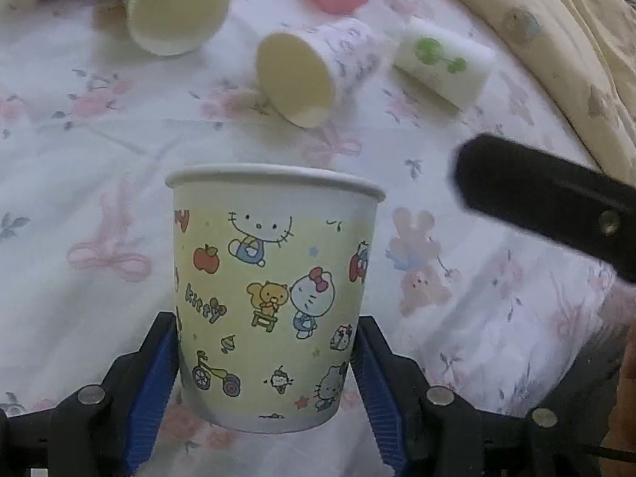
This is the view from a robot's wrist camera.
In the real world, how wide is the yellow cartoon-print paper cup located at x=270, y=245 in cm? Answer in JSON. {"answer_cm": 5.2}
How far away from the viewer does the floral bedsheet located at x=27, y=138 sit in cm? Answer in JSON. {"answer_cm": 19.8}
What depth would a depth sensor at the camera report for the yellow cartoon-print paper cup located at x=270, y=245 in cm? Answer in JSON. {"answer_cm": 9.1}
